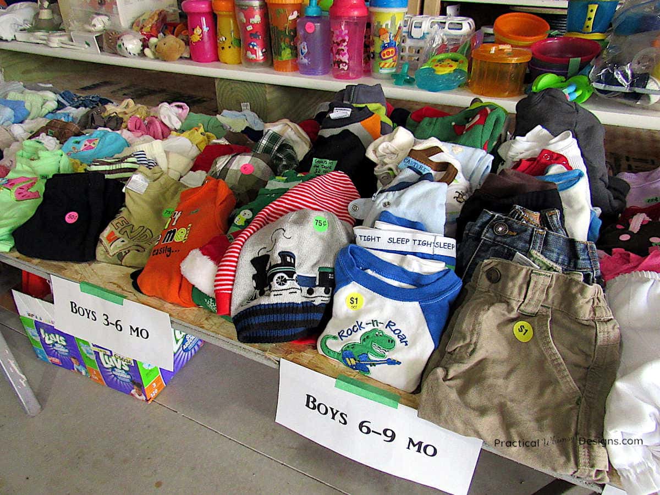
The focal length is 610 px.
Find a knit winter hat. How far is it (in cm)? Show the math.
Location: (287, 276)
Edge pixels: (248, 341), (325, 212)
Size in pixels = sqrt((325 - 248)**2 + (341 - 212)**2) = 150 px
True size ~ 20.5 cm
Depth = focal length * true size / size in pixels = 610 * 20.5 / 150 = 83.4 cm
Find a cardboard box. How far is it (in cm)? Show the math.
Location: (99, 355)
Edge pixels: (21, 320), (171, 377)
Size in pixels = sqrt((171 - 21)**2 + (377 - 320)**2) = 160 px
True size ~ 34.8 cm
Depth = focal length * true size / size in pixels = 610 * 34.8 / 160 = 132.7 cm
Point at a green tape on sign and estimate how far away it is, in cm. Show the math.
Location: (367, 391)
Edge pixels: (336, 380), (398, 402)
Size in pixels = sqrt((398 - 336)**2 + (402 - 380)**2) = 66 px
True size ~ 8.5 cm
Depth = focal length * true size / size in pixels = 610 * 8.5 / 66 = 78.6 cm
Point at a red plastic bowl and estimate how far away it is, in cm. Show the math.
Location: (565, 49)
Edge pixels: (532, 50), (600, 49)
Size in pixels = sqrt((600 - 532)**2 + (50 - 49)**2) = 68 px
True size ~ 14.4 cm
Depth = focal length * true size / size in pixels = 610 * 14.4 / 68 = 129.2 cm
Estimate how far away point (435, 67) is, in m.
1.311
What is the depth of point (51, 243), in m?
1.030
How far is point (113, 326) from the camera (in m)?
0.989
